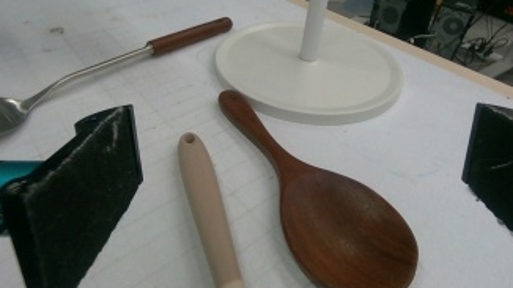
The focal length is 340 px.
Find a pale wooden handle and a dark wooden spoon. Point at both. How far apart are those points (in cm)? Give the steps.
Pale wooden handle: pixel (200, 181), depth: about 22.7 cm
Dark wooden spoon: pixel (348, 233), depth: about 20.2 cm
Offset in the image plane: about 9.6 cm
Depth offset = 22.7 - 20.2 = 2.5 cm
Total distance = sqrt(offset in the image plane^2 + depth offset^2) = sqrt(9.6^2 + 2.5^2) = 9.9 cm
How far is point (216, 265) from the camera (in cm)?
18.2
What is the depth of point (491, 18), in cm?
243.1
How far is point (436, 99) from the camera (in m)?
0.353
